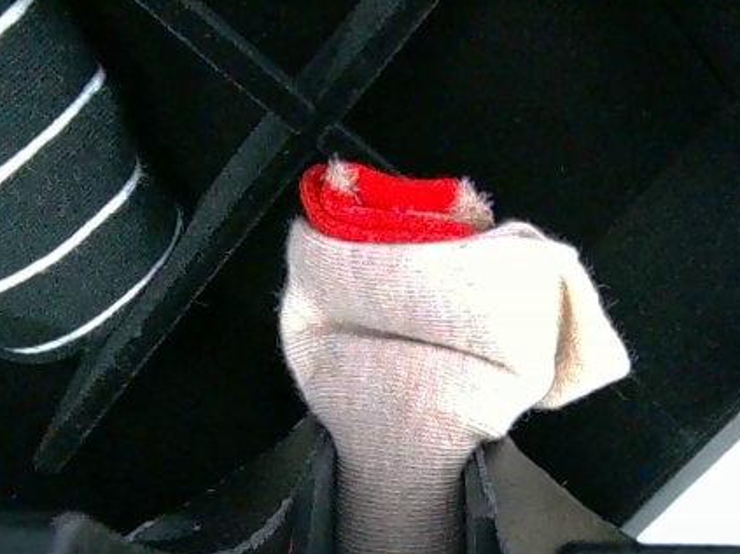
Between the rolled beige sock located at <424, 353> and the divider located at <170, 299>, the distance is 4 centimeters.
In camera coordinates, the rolled beige sock located at <424, 353> has a depth of 11 centimeters.
The offset in depth of pixel <202, 65> relative to pixel <123, 137> is 2 centimeters.
The camera depth at the divider located at <170, 299> is 12 centimeters.
